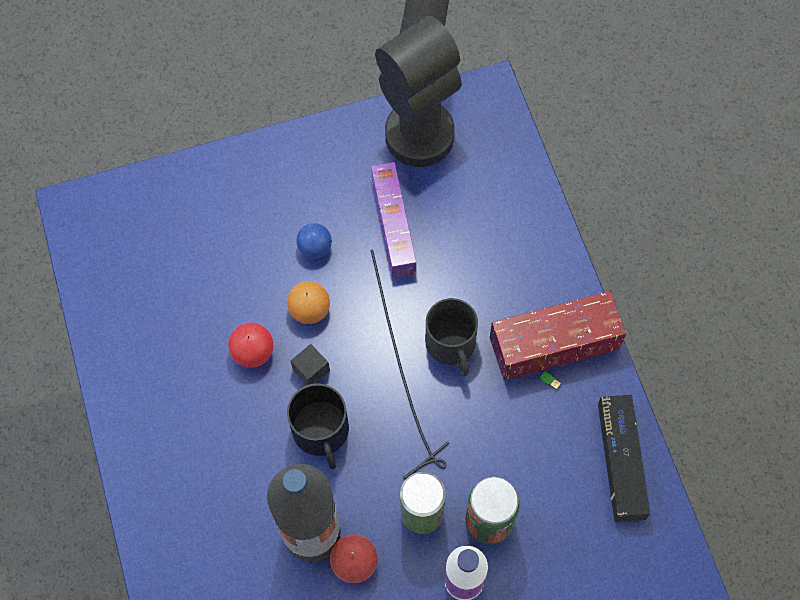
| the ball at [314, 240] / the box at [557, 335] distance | 0.42 metres. |
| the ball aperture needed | 0.06 metres. |
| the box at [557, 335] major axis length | 0.21 metres. |
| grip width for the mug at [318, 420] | 0.10 metres. |
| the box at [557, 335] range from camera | 2.00 metres. |
